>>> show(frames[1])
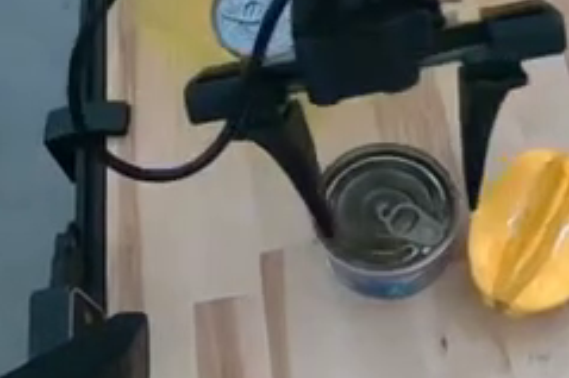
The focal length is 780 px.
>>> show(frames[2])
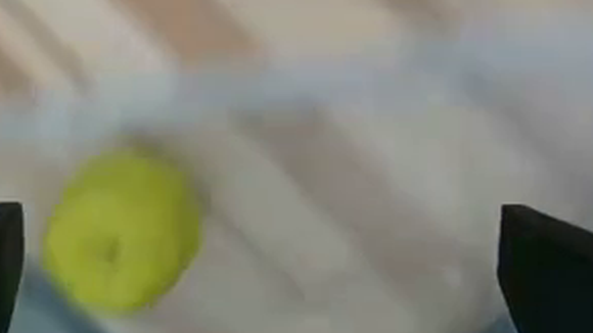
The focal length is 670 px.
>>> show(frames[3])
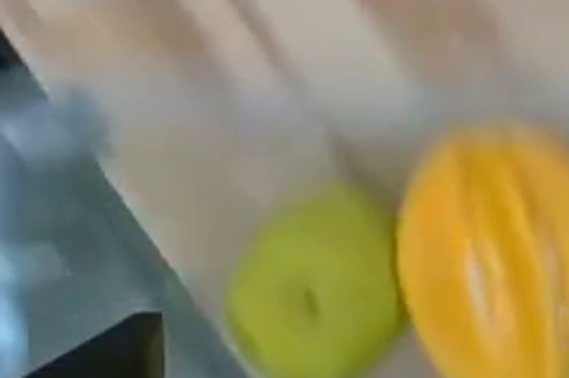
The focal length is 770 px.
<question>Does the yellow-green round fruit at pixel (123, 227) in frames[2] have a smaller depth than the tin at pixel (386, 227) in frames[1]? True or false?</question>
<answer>True.</answer>
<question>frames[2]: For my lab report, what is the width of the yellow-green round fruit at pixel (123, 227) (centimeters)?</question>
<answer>7.6 centimeters.</answer>
